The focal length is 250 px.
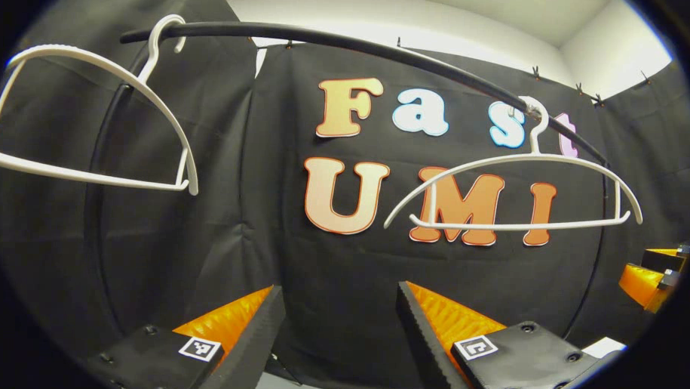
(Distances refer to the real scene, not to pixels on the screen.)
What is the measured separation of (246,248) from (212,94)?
0.736m

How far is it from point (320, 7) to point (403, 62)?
166.8 centimetres

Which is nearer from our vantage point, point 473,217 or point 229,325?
point 229,325

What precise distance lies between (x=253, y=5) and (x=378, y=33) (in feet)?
3.919

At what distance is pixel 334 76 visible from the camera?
3.321 ft

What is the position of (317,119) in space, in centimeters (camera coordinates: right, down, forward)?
(-12.2, -37.1, 100.6)

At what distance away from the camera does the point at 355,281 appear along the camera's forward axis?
89.3 cm

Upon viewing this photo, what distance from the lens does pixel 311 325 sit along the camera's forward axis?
90.8 centimetres

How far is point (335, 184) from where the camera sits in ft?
3.175

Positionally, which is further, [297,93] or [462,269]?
[297,93]

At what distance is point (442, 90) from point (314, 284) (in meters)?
1.106

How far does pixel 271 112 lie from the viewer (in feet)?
3.335

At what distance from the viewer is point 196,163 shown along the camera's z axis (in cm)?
72.5

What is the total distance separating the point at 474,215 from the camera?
2.765 ft

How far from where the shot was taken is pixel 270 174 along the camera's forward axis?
3.343 ft

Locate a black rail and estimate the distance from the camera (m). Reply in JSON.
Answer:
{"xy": [348, 42], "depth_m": 0.196}

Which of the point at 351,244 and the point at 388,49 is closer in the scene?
the point at 388,49

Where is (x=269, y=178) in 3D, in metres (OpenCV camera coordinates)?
(-0.330, -0.076, 1.017)
